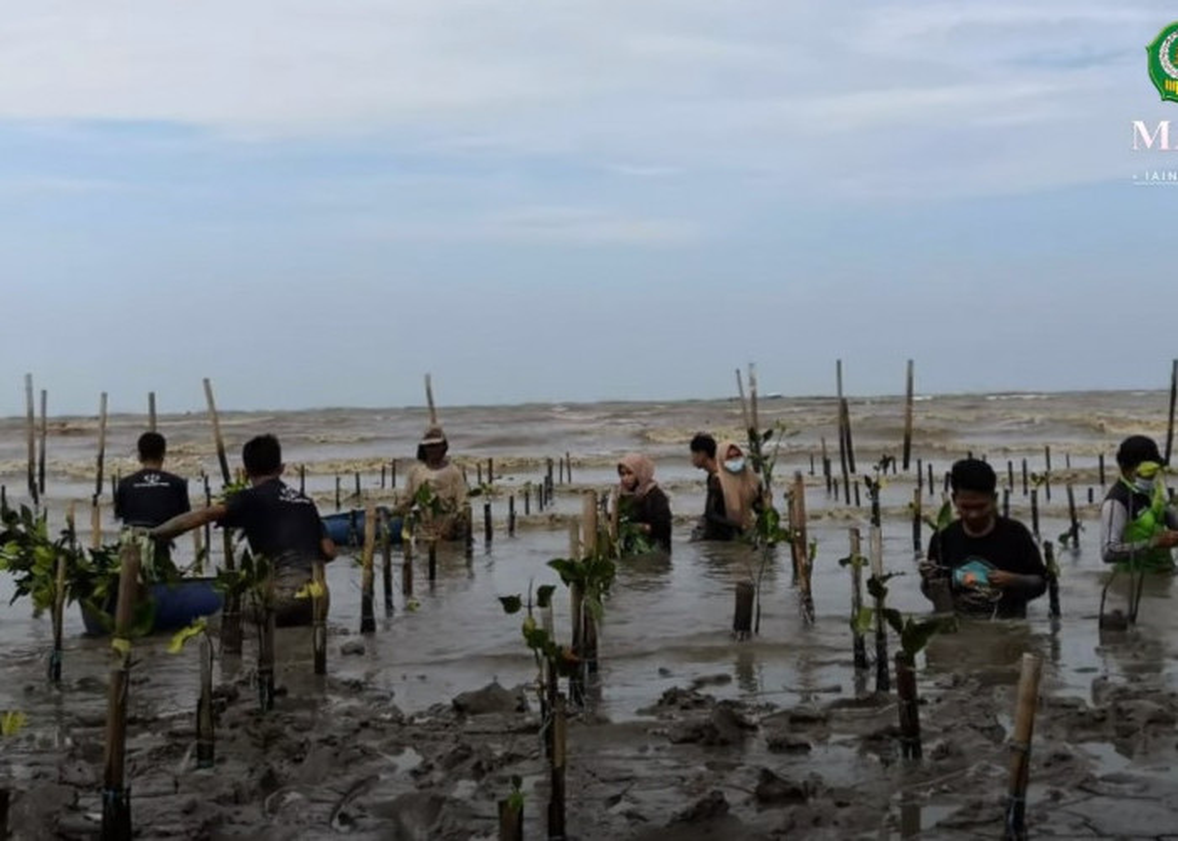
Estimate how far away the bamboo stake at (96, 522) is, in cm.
1128.1
